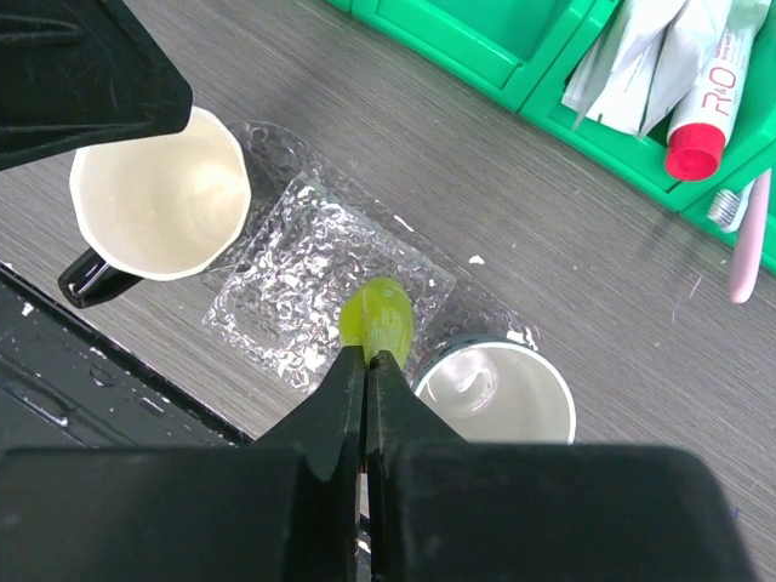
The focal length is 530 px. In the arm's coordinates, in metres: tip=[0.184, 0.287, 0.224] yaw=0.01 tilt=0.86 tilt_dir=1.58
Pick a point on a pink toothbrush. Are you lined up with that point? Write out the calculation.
Pink toothbrush: at (753, 224)
Spot straight below the gripper: (370, 320)
Gap right in the image: about 0.216 m
Gap up in the image: about 0.056 m
Image right, in the arm's axes = (cos(yaw), sin(yaw)) = (cos(0.01), sin(0.01)) = (1.000, 0.010)
Image up, in the arm's axes = (-sin(yaw), cos(yaw)) = (-0.010, 1.000)
Move = gap right * image right + gap up * image up = 0.216 * (1.000, 0.010) + 0.056 * (-0.010, 1.000) = (0.215, 0.058) m
New position = tip + move = (0.184, 0.287) + (0.215, 0.058) = (0.399, 0.345) m
Length of the move = sqrt(0.215^2 + 0.058^2) = 0.223 m
Lined up (within 0.02 m)? 0.223 >= 0.02, so no
